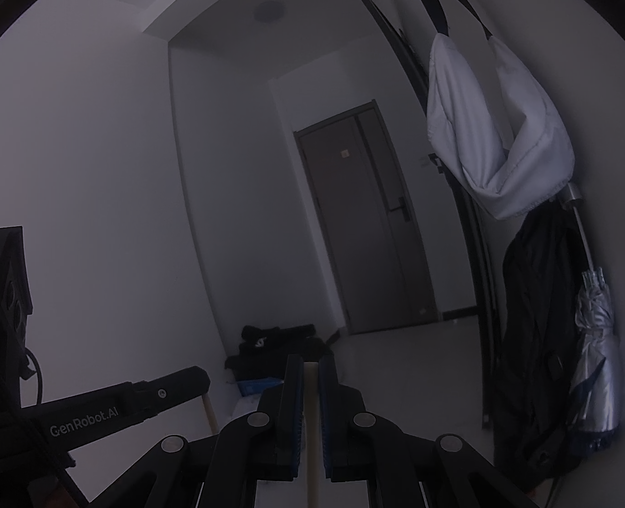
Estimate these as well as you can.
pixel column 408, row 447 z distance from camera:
0.06 metres
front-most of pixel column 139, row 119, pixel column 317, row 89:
pixel column 139, row 119
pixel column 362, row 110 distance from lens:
2.29 metres
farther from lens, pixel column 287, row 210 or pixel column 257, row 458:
pixel column 287, row 210
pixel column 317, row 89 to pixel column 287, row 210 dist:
1.34 metres
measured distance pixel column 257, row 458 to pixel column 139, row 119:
1.55 metres
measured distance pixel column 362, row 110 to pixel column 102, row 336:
2.51 metres
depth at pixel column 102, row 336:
0.77 metres
